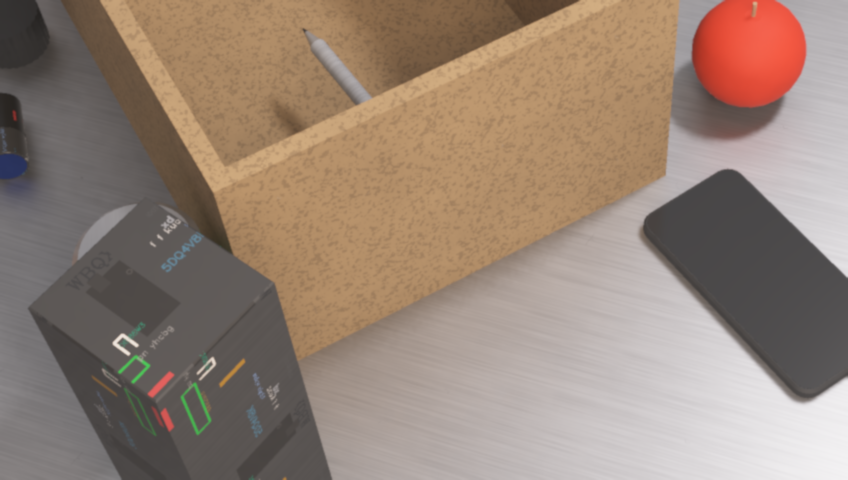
Prompt: I'd like the distance from the camera to the phone @ <759, 278>.
Response: Approx. 33.8 inches

Prompt: I'd like the distance from the camera to point <762, 301>.
Response: Approx. 33.5 inches

Prompt: I'd like the distance from the camera to point <89, 43>.
Response: Approx. 38.6 inches

Prompt: I'd like the distance from the camera to the pen @ <337, 69>.
Response: Approx. 35.9 inches

